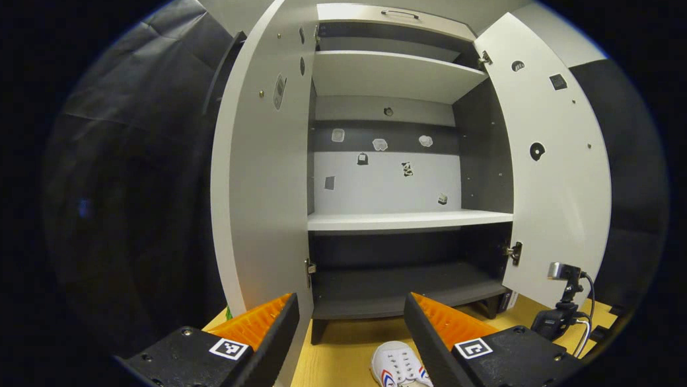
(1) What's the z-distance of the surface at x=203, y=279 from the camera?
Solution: ~578mm
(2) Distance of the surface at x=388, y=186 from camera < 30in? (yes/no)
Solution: yes
